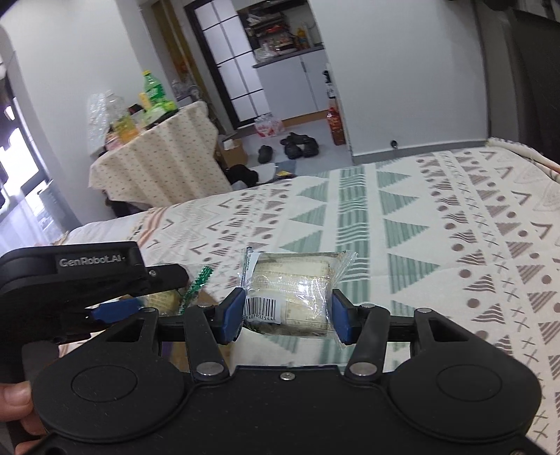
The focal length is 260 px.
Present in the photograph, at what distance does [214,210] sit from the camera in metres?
0.647

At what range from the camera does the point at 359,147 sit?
4.959 ft

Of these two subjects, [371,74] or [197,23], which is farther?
[197,23]

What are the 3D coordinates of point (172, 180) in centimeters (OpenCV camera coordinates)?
(-42.4, -18.6, 89.0)

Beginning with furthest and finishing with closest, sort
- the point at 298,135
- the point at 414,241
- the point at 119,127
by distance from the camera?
the point at 298,135 > the point at 119,127 > the point at 414,241

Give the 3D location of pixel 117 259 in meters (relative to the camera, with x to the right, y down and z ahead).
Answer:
(-0.090, 0.016, 0.118)

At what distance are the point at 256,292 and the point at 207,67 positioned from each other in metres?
3.411

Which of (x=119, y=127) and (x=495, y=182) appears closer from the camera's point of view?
(x=495, y=182)

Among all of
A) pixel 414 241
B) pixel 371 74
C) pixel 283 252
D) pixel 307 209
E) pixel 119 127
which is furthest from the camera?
pixel 371 74

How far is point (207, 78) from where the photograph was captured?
2.767m

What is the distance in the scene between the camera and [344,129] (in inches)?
64.63

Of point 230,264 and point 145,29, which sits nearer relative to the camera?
point 230,264

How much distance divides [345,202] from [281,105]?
7.727 feet

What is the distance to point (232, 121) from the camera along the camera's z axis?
3.195 metres

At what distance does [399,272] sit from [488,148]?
0.414 m

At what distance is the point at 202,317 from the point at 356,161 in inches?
61.60

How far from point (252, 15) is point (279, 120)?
4.448ft

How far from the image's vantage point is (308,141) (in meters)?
1.816

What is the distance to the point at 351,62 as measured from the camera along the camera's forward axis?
1186mm

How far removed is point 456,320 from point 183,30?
12.012 feet

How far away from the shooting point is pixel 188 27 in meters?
2.328

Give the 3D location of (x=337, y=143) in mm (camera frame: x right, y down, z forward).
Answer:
(369, -631, 1810)

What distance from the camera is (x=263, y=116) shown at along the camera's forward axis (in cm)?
243.8
